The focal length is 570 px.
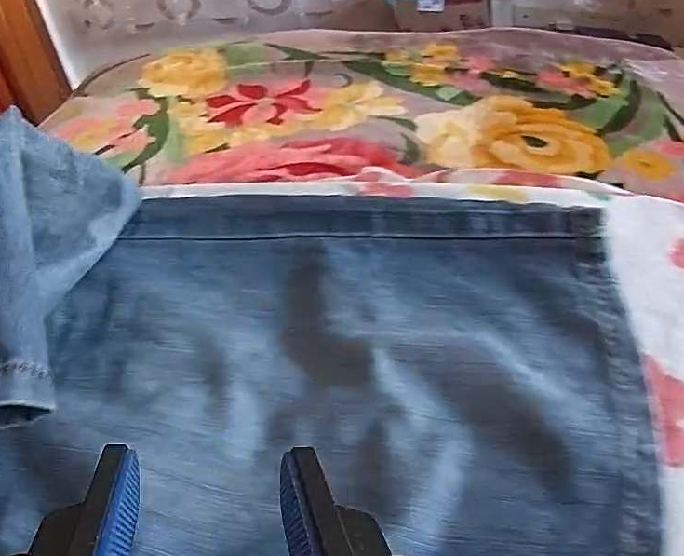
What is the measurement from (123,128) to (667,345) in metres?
1.031

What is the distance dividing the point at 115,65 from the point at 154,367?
1297 millimetres

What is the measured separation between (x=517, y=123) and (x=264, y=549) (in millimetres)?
897

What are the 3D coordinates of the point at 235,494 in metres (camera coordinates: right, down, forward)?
(-0.038, 0.082, 0.204)

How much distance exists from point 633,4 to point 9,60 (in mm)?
1888

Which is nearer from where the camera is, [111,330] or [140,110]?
[111,330]

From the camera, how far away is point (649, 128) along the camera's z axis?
2.967ft

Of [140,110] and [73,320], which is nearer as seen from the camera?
[73,320]

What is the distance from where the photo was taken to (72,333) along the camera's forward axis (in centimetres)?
26.8

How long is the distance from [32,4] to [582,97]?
195.3cm

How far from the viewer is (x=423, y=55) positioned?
114.9 cm

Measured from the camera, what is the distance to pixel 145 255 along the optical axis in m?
0.306

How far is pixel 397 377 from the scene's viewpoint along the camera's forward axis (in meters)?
0.240

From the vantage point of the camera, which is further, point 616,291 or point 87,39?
point 87,39

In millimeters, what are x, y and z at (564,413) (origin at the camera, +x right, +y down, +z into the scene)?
(96, 54, 225)

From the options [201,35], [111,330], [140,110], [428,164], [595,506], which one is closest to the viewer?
[595,506]

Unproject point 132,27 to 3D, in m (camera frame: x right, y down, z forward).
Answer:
(-0.748, -0.976, 1.937)

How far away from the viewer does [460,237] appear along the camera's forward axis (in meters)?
0.296

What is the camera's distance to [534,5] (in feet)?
5.553

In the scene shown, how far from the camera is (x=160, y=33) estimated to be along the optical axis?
195.0 centimetres

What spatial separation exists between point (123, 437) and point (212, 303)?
0.283ft

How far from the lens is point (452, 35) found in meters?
1.213

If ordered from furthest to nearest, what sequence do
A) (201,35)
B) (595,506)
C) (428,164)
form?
1. (201,35)
2. (428,164)
3. (595,506)
